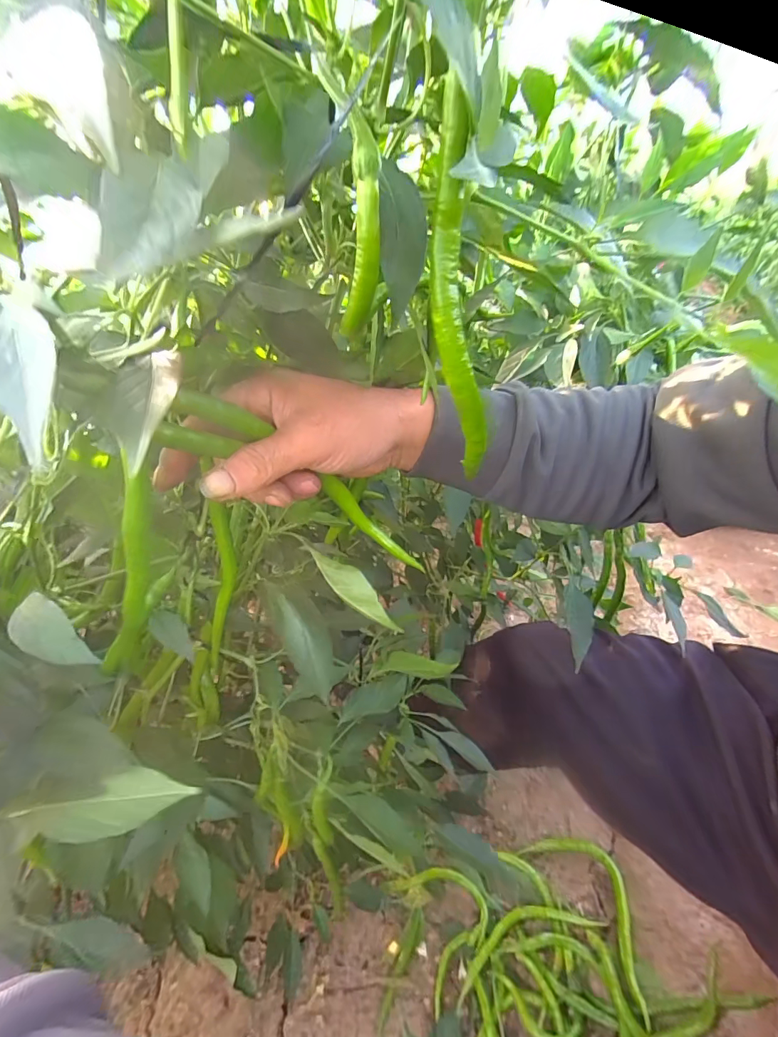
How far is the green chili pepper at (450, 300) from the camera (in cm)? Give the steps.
Endpoints: (447, 77), (471, 478)
Physical span ≈ 16.0 cm
Apparent span = sqrt((471 - 447)^2 + (478 - 77)^2) = 402 px
Focal length ≈ 440 px
Distance = focal length * physical span / apparent span = 440 * 16.0 / 402 = 17.5 cm
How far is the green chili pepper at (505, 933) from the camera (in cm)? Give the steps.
Endpoints: (464, 989), (603, 926)
Physical span ≈ 21.5 cm
Apparent span = sqrt((603 - 464)^2 + (989 - 926)^2) = 153 px
Distance = focal length * physical span / apparent span = 440 * 21.5 / 153 = 61.8 cm
